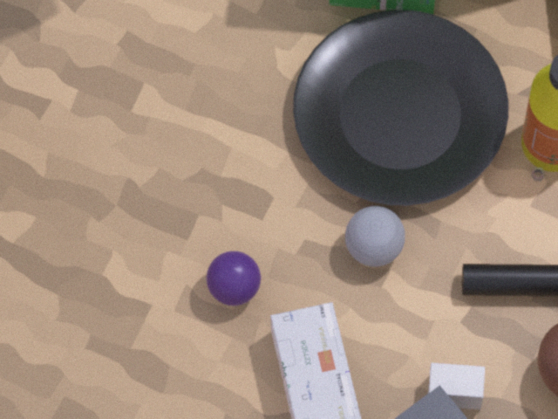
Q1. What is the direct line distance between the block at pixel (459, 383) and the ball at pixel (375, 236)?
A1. Approximately 0.13 m.

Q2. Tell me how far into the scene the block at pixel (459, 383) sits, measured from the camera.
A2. Approximately 1.77 m.

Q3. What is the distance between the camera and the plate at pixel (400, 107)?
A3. Approximately 1.89 m.

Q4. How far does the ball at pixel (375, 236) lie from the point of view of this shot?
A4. Approximately 1.80 m.

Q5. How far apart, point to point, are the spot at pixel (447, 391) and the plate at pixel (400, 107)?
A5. Approximately 0.25 m.

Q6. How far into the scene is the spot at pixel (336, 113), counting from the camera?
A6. Approximately 1.88 m.

